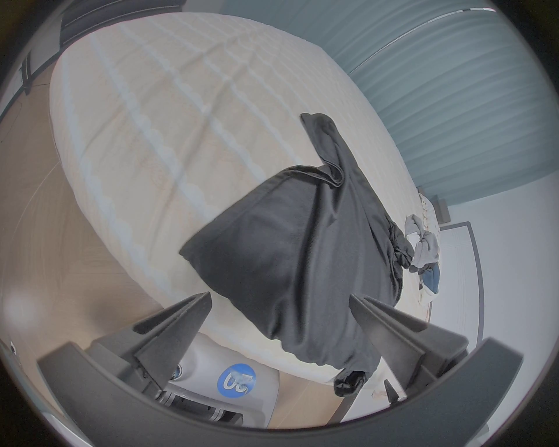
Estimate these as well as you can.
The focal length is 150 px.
sensor-to-surface at [392, 259] distance: 32.7 centimetres.
distance from the surface at [392, 259] to the surface at [251, 212]: 38.0 centimetres.
measured depth of the surface at [181, 147]: 12.9 centimetres.
distance camera to the surface at [342, 136]: 32.1 centimetres.
dist the surface at [383, 251] to the surface at [342, 136]: 29.2 centimetres.
